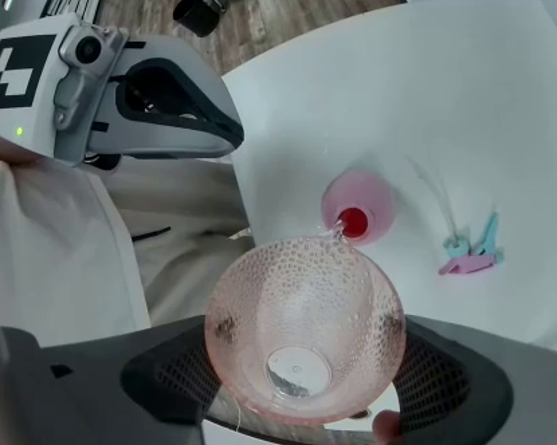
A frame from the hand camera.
Give me the range from the camera to the pink dimpled cup at pixel (304, 327). I need it in m. Leave out the unit.
0.083

Estimate depth: the spot at pixel (383, 97). I need it in m. Leave out the unit.
0.221

If I'm looking through this camera, how far away is the spot at pixel (391, 180)? I need it in m. Leave out the unit.
0.237

i need the depth for the spot at pixel (367, 69)
I need it in m. Leave out the unit.
0.222

Looking at this photo, what's the depth of the spot at pixel (423, 109)? I need it in m. Leave out the unit.
0.201

What's the camera's distance to the spot at pixel (428, 211)? I need it in m. Leave out the unit.
0.221

Of the spot at pixel (265, 121) and the spot at pixel (376, 150), which one is farther from the camera?
spot at pixel (265, 121)

